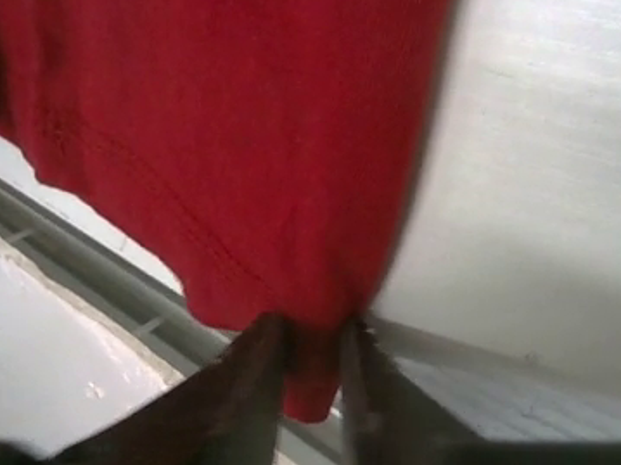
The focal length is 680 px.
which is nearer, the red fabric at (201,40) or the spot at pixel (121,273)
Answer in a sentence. Between the red fabric at (201,40) and the spot at pixel (121,273), the one closer to the camera is the red fabric at (201,40).
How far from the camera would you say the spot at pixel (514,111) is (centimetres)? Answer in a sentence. Along the camera's viewing axis, the spot at pixel (514,111) is 10.0 cm out.
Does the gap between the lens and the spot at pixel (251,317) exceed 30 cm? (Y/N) N
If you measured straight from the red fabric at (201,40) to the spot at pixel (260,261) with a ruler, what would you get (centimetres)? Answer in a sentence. A string stretched from the red fabric at (201,40) to the spot at pixel (260,261) would measure 4.8 cm.
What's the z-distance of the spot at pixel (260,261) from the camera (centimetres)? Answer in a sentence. Measured from the camera, the spot at pixel (260,261) is 15.2 cm away.
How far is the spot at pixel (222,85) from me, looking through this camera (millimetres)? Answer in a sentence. The camera sees the spot at pixel (222,85) at a depth of 139 mm.
